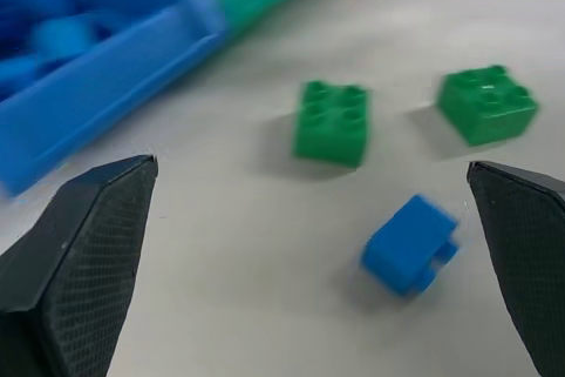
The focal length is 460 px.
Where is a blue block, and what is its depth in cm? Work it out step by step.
Position in the image: (409, 244)
Edge pixels: (382, 282), (441, 211)
Size in the image = √((441 - 382)² + (282 - 211)²) = 92 px
Actual size ≈ 3.5 cm
Distance = focal length × actual size / size in the image = 460 × 3.5 / 92 = 17.5 cm
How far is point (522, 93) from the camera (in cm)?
21.8
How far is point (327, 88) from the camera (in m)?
0.214
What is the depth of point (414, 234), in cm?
16.6
